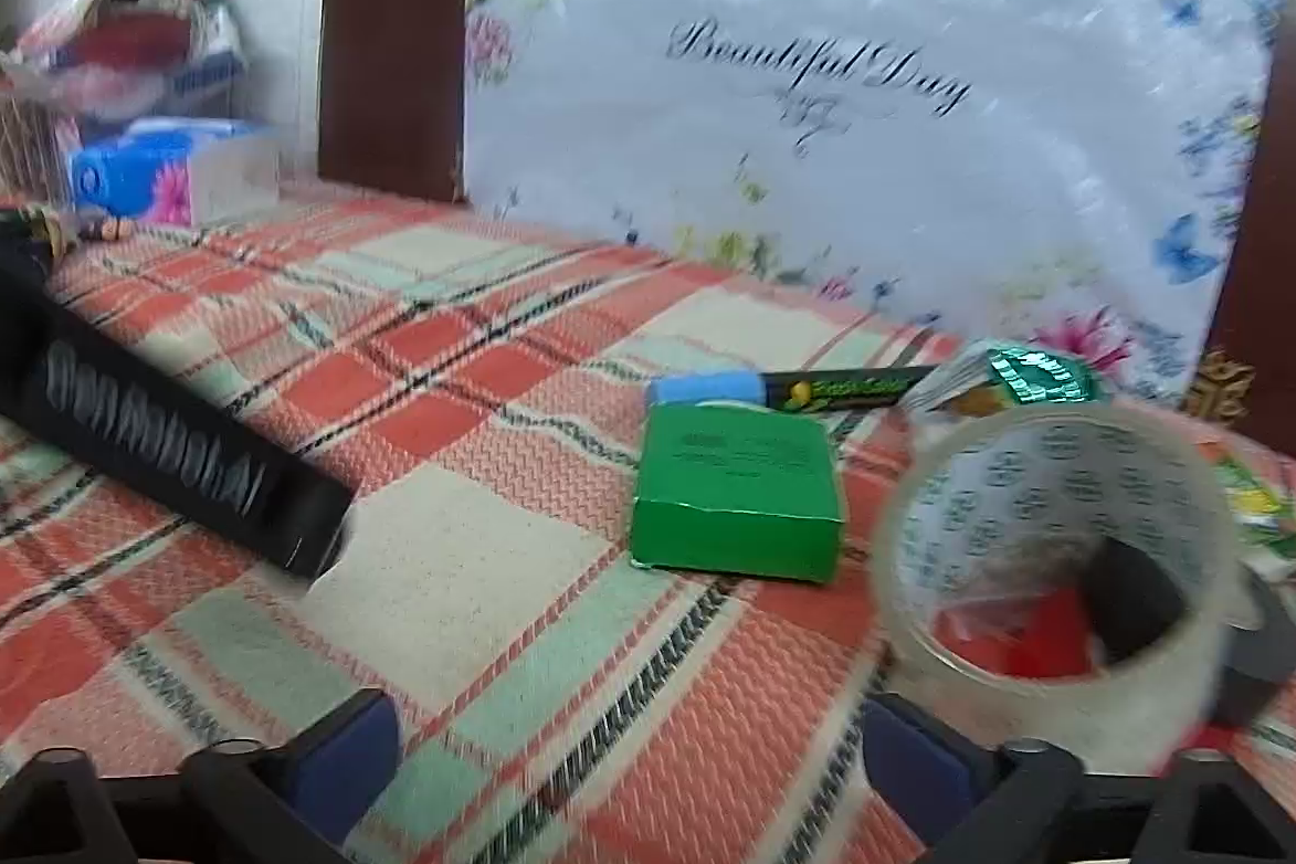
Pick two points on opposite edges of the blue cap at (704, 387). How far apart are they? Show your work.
Physical size ≈ 4.5 cm
Edges: (647, 388), (763, 387)
Size in pixels = √((763 - 647)² + (388 - 387)²) = 116 px
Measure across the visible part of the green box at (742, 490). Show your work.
Physical size ≈ 6.2 cm
Edges: (638, 480), (841, 500)
Size in pixels = √((841 - 638)² + (500 - 480)²) = 204 px
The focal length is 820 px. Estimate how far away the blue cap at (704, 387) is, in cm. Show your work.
Depth = focal length · physical size / size in pixels = 820 · 4.5 / 116 = 31.8 cm
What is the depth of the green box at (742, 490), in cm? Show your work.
Depth = focal length · physical size / size in pixels = 820 · 6.2 / 204 = 24.9 cm
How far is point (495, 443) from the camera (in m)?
0.297
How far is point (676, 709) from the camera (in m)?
0.210
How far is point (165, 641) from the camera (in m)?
0.213
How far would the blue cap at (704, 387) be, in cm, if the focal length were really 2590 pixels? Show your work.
Depth = focal length · physical size / size in pixels = 2590 · 4.5 / 116 = 100.5 cm
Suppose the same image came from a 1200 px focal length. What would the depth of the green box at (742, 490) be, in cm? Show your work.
Depth = focal length · physical size / size in pixels = 1200 · 6.2 / 204 = 36.5 cm
